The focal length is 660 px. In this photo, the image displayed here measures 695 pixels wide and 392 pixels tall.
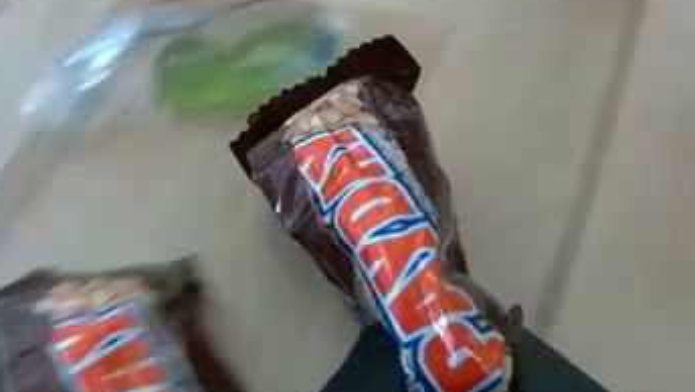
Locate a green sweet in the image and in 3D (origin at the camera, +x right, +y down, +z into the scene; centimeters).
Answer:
(217, 59), at (-3.2, -3.4, 16.7)

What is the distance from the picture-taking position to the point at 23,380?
100 millimetres

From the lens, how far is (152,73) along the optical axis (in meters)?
0.176

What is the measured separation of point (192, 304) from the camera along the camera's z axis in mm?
124

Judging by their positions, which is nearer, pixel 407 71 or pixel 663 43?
pixel 407 71

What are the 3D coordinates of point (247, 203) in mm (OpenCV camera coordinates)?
(-22, 2, 146)

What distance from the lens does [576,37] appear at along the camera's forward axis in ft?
0.524

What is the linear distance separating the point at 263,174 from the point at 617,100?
3.23 inches

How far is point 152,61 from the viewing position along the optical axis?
17.8cm

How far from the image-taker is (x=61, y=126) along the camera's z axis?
0.556ft

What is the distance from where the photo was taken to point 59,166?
0.530 feet

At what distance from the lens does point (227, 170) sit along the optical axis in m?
0.152

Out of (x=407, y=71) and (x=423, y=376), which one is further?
(x=407, y=71)

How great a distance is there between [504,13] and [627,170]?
0.185 feet

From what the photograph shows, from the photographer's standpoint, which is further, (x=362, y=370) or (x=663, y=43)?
(x=663, y=43)

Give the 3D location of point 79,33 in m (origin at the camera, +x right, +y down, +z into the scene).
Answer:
(-0.075, -0.045, 0.191)

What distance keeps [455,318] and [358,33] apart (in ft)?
0.342

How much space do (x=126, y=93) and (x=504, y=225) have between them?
102 millimetres
